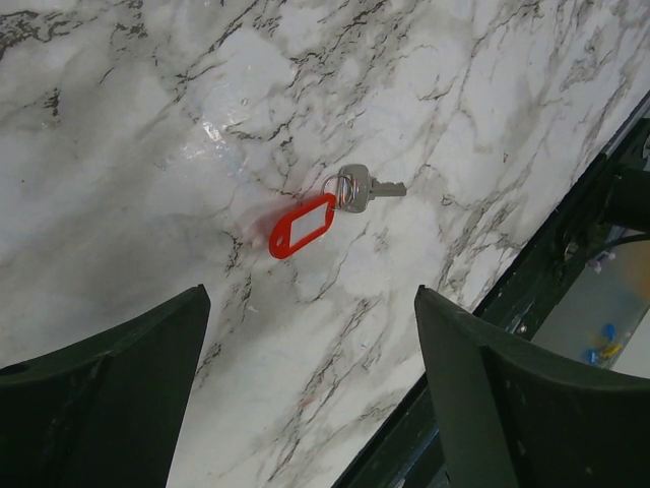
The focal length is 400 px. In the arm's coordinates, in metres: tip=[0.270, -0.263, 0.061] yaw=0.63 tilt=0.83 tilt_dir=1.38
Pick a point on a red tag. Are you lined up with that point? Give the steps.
Red tag: at (301, 226)
Spot straight below the gripper: (251, 262)
Error right in the picture ≈ 0.024 m
Error up in the picture ≈ 0.015 m
Picture right, in the arm's axes = (cos(yaw), sin(yaw)) = (cos(0.63), sin(0.63)) = (0.808, 0.589)
Picture up, in the arm's axes = (-sin(yaw), cos(yaw)) = (-0.589, 0.808)
Move = error right * picture right + error up * picture up = 0.024 * (0.808, 0.589) + 0.015 * (-0.589, 0.808) = (0.011, 0.026) m
New position = tip + move = (0.270, -0.263) + (0.011, 0.026) = (0.281, -0.237) m
Length of the move = sqrt(0.011^2 + 0.026^2) = 0.028 m
Lined up (within 0.02 m)? 0.028 >= 0.02, so no
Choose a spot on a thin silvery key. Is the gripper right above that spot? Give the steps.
Thin silvery key: at (367, 188)
Spot straight below the gripper: (251, 262)
Error right in the picture ≈ 0.069 m
Error up in the picture ≈ 0.027 m
Picture right, in the arm's axes = (cos(yaw), sin(yaw)) = (cos(0.63), sin(0.63)) = (0.808, 0.589)
Picture up, in the arm's axes = (-sin(yaw), cos(yaw)) = (-0.589, 0.808)
Move = error right * picture right + error up * picture up = 0.069 * (0.808, 0.589) + 0.027 * (-0.589, 0.808) = (0.040, 0.062) m
New position = tip + move = (0.270, -0.263) + (0.040, 0.062) = (0.310, -0.201) m
Length of the move = sqrt(0.040^2 + 0.062^2) = 0.074 m
Lined up (within 0.02 m)? 0.074 >= 0.02, so no
